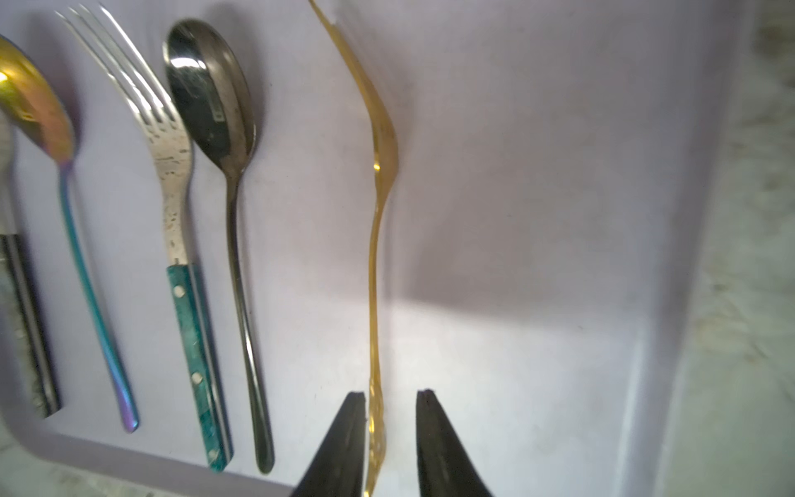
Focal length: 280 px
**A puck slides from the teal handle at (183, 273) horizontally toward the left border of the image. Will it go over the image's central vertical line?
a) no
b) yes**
a

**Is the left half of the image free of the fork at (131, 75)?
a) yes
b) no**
b

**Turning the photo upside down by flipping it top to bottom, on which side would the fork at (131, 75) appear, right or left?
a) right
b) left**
b

